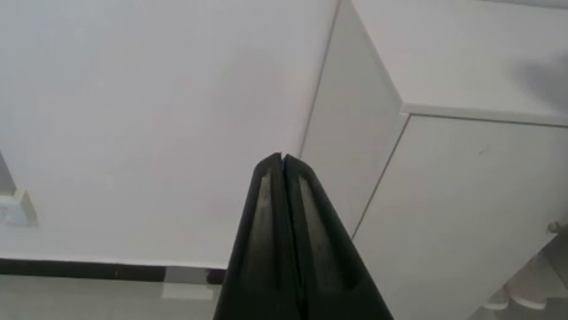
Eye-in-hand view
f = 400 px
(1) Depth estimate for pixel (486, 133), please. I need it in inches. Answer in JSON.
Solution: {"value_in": 14.4}
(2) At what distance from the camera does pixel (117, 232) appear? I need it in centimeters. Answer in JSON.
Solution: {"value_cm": 89.9}
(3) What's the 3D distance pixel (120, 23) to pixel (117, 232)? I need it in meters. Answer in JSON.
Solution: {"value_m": 0.513}
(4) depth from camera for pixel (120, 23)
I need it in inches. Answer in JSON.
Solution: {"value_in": 22.7}
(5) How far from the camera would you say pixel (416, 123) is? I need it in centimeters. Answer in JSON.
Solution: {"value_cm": 35.1}
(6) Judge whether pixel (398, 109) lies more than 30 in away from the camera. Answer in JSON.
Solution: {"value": false}
